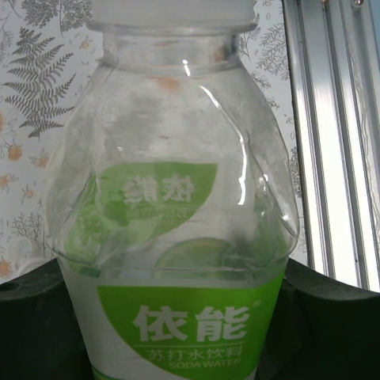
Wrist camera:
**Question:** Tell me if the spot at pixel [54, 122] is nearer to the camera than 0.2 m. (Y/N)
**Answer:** N

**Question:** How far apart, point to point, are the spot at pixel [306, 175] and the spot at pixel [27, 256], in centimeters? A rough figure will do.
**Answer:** 32 cm

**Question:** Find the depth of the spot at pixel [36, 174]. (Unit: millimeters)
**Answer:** 362 mm

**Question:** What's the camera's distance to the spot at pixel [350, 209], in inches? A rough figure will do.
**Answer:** 13 in

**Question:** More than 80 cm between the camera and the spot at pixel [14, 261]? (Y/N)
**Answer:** N

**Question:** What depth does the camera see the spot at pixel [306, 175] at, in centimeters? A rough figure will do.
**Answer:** 33 cm

